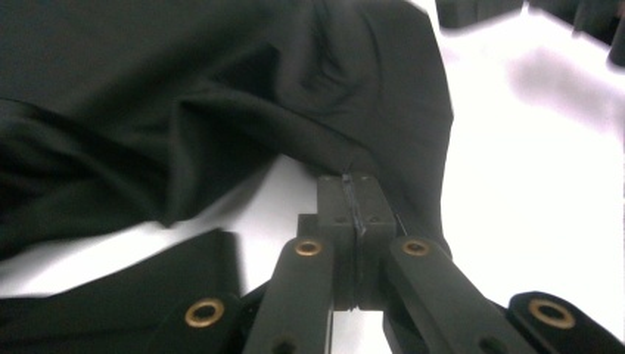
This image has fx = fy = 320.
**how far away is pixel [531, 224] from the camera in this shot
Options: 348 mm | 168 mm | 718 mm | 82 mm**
168 mm

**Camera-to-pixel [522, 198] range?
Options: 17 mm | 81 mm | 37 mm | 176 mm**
176 mm

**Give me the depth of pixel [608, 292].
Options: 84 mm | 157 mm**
157 mm

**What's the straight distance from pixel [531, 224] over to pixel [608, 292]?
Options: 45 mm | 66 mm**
45 mm

